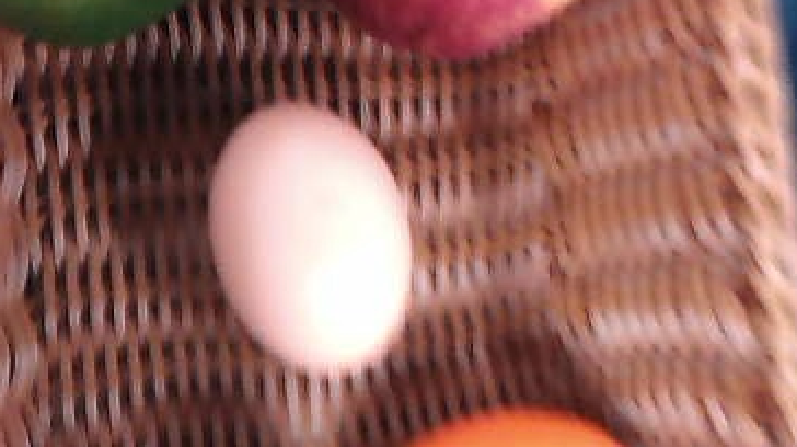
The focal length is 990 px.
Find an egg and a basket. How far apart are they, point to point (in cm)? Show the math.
Egg: at (307, 209), depth ≈ 20.6 cm
Basket: at (12, 323), depth ≈ 22.3 cm
Difference across the image ≈ 7.1 cm
Depth difference = 22.3 − 20.6 = 1.7 cm
Straight-line distance = √(difference across the image² + depth difference²) = √(7.1² + 1.7²) = 7.3 cm
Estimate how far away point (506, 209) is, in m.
0.255
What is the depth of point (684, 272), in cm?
22.4
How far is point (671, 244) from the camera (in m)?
0.226
